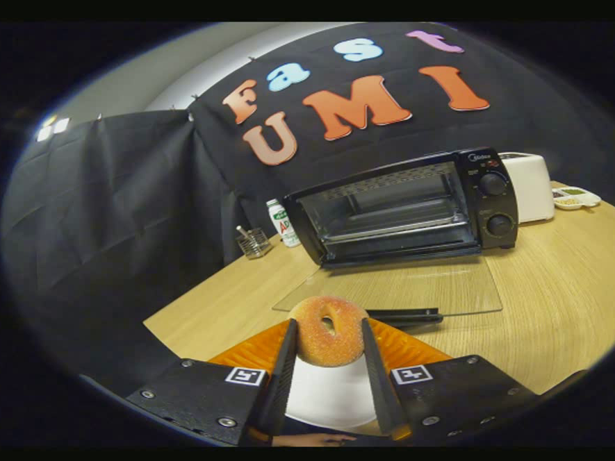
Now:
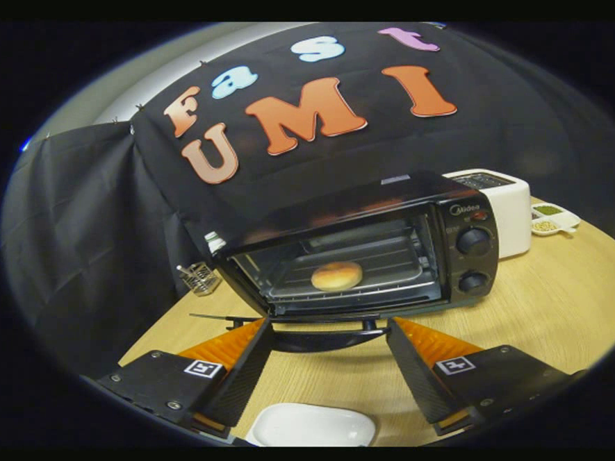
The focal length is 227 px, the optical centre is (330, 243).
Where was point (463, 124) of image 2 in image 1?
[496, 118]
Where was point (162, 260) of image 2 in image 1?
[216, 232]
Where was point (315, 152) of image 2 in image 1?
[366, 138]
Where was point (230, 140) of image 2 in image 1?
[290, 127]
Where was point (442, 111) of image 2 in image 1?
[476, 106]
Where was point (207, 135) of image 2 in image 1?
[268, 122]
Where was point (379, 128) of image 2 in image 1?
[422, 119]
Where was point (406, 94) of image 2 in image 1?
[443, 90]
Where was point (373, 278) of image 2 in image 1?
[415, 223]
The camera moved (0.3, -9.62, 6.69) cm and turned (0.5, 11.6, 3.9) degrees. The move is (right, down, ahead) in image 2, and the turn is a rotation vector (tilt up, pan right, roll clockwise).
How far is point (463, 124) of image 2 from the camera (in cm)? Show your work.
In image 1: (496, 118)
Lens distortion: too large to triangulate
Depth ≈ 57.5 cm
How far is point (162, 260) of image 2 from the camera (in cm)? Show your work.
In image 1: (216, 232)
Lens distortion: too large to triangulate
Depth ≈ 88.5 cm
